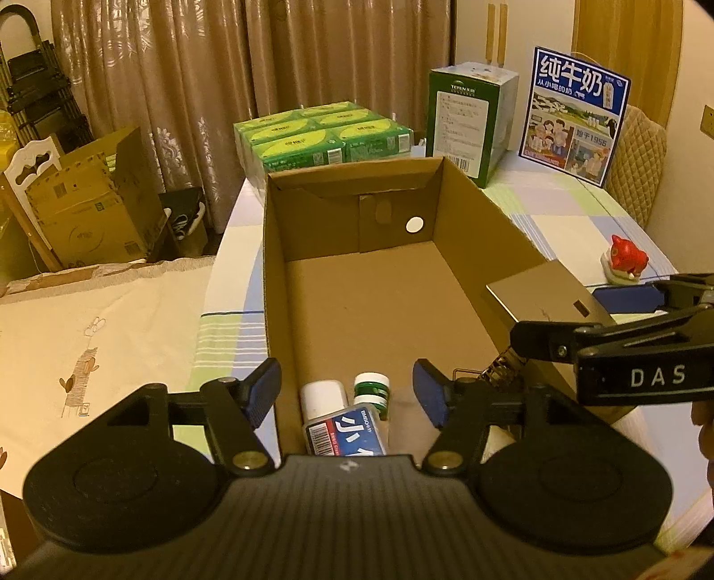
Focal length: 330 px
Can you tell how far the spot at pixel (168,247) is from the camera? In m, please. 1.184 m
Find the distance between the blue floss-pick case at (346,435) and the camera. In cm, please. 21.7 cm
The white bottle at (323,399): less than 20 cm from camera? Nope
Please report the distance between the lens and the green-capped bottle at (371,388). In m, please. 0.262 m
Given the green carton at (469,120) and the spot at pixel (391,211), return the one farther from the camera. The green carton at (469,120)
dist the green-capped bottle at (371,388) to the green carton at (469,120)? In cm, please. 47.3 cm
